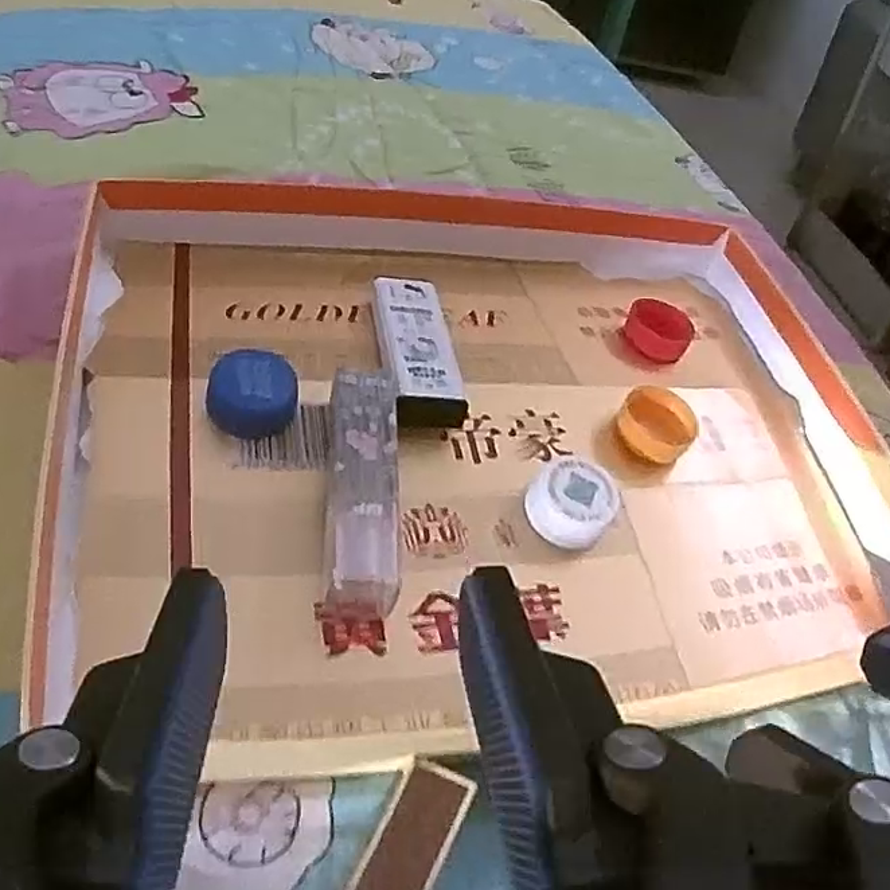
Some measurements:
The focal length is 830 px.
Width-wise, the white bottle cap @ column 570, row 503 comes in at 0.028 m.
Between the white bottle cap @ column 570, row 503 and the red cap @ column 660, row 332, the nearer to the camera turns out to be the white bottle cap.
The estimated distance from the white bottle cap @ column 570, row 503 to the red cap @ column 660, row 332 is 0.113 m.
